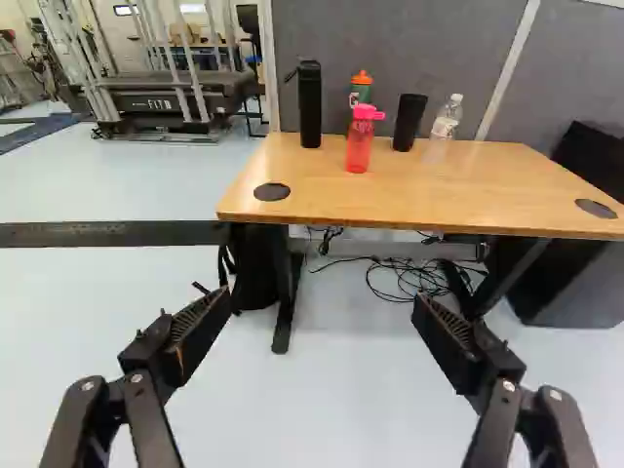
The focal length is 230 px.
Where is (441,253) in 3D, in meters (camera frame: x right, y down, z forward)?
(0.690, 0.053, 1.332)

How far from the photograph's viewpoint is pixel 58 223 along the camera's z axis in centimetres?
162.3

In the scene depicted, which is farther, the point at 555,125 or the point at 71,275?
the point at 71,275

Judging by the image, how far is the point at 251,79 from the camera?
315.2 centimetres

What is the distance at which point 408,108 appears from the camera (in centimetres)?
75.4

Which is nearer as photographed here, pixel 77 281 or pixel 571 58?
pixel 571 58

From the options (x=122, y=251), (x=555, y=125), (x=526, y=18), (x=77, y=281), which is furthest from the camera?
(x=122, y=251)

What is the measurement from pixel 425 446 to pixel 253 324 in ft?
2.560

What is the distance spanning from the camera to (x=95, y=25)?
15.052ft

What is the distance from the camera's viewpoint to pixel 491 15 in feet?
2.417

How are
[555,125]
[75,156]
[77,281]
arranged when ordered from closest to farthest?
[555,125]
[77,281]
[75,156]

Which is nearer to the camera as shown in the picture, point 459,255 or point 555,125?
point 555,125

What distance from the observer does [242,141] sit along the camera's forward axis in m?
2.933

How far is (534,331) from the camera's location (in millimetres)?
1057

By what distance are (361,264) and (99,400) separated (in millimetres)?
1300

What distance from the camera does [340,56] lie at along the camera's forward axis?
0.826 metres

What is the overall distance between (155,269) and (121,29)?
6.723m

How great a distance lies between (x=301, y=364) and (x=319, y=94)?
98.6cm

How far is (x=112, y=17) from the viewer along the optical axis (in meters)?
4.627

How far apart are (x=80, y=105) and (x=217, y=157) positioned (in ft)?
5.996

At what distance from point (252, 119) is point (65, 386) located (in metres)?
3.861

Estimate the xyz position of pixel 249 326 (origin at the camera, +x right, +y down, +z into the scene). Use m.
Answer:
(-0.326, 0.374, 1.056)

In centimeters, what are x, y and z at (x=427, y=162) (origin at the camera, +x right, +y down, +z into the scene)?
(34.9, -26.7, 76.0)
